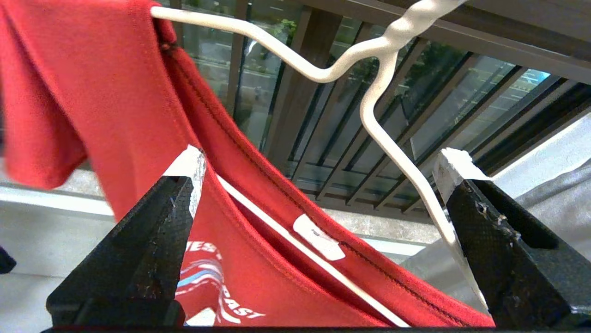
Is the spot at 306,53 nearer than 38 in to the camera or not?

yes

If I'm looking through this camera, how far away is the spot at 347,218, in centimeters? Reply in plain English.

The z-distance from the camera to the spot at 347,218 is 123.3 cm.

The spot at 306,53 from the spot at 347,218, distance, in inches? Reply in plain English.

The straight-line distance between the spot at 306,53 and the spot at 347,218 is 30.1 in.

